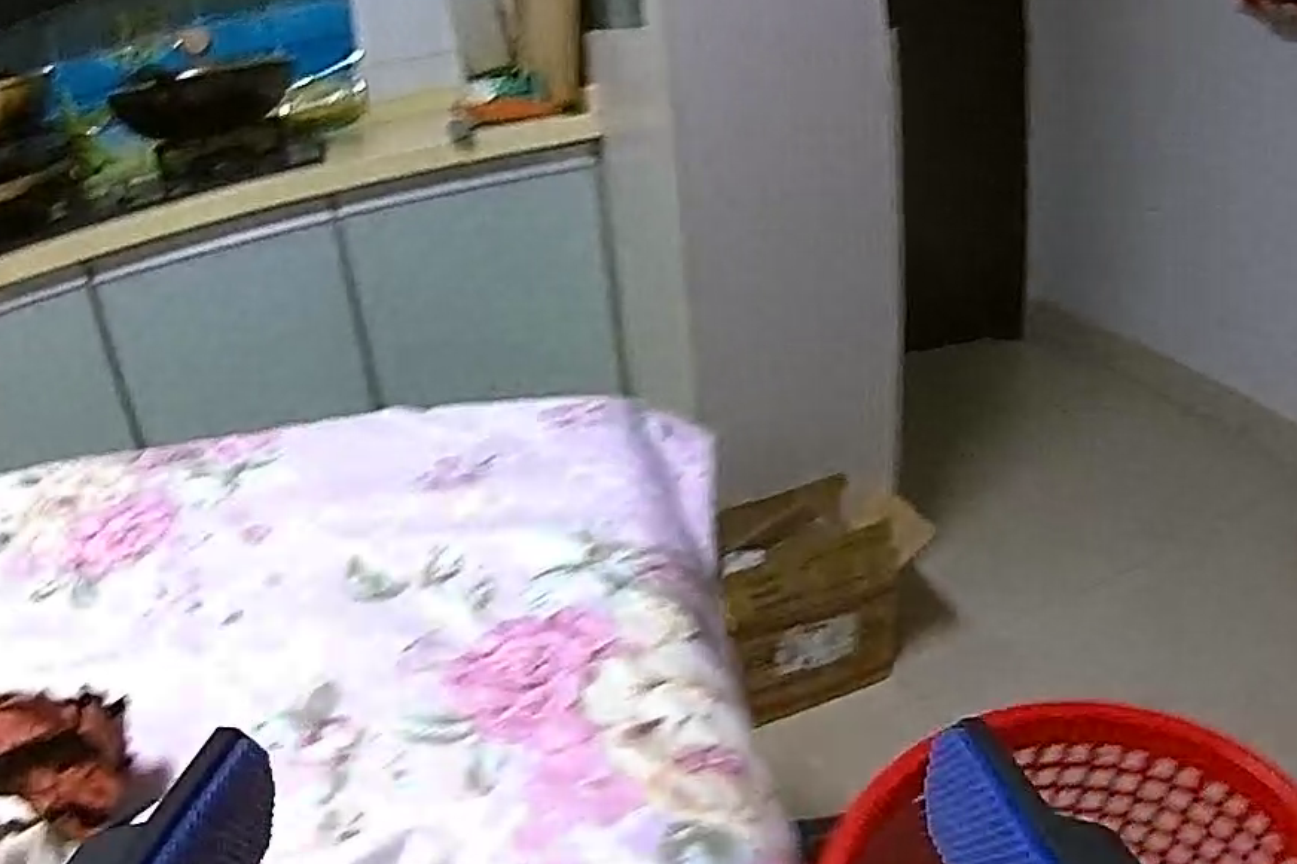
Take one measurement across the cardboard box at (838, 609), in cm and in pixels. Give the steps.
Actual size ~ 29.9 cm
Edge pixels: (802, 487), (862, 686)
Apparent size = sqrt((862 - 802)**2 + (686 - 487)**2) = 208 px
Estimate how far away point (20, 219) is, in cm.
118.0
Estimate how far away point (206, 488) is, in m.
0.53
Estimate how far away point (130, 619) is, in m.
0.43
